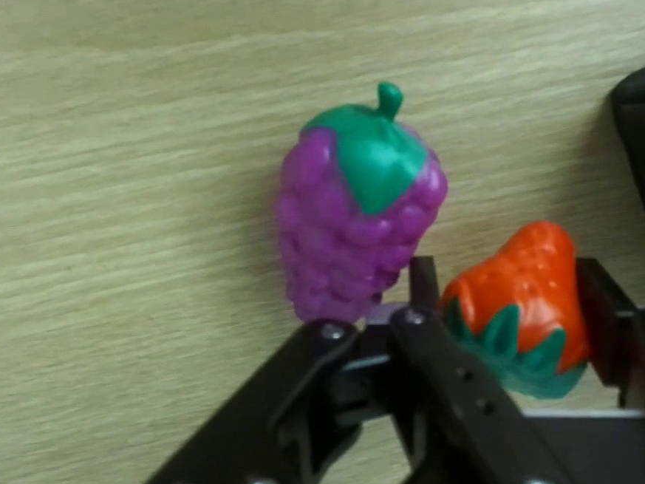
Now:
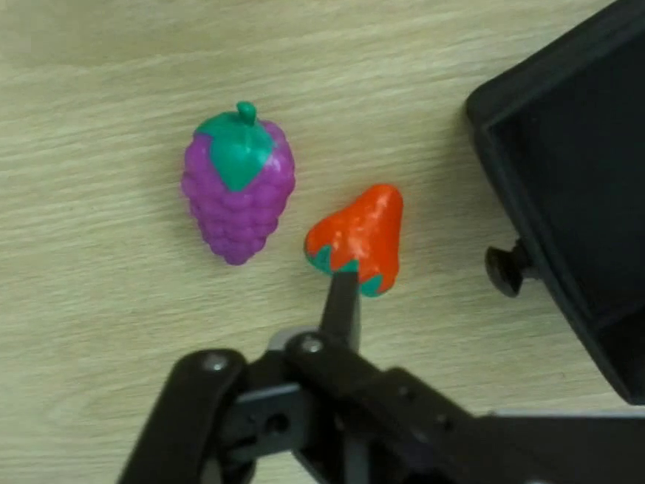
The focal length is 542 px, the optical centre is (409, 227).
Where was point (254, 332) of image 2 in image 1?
hidden
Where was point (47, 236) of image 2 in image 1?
[23, 313]
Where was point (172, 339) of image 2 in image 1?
hidden
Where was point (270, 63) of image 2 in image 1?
[397, 50]
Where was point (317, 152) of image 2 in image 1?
[449, 174]
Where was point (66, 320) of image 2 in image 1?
[38, 447]
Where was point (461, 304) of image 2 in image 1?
hidden
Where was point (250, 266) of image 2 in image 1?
hidden
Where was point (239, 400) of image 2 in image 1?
on the gripper
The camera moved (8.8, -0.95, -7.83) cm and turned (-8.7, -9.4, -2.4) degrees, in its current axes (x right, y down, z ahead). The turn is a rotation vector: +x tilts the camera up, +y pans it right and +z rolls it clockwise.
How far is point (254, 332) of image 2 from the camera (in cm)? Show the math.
Same point in image 1: hidden, so can't triangulate
Depth by eye ≈ 29.4 cm
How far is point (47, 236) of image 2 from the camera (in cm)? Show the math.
Same point in image 1: (23, 313)
Lens distortion: small
Corrected for the turn = (23, 313) rotated by (8.7, 9.4, 2.4) degrees = (146, 213)
Shift in x = 146 - 47 = 99 px
Pixels from centre = 146 - 409 = -263 px
Depth = (focal length × move right - pixels from centre × move ahead) / shift = (542 × 8.8 - (-263) × (-7.83)) / 99 = (4769.6 - 2059.29) / 99 = 2710.31 / 99 = 27.4 cm
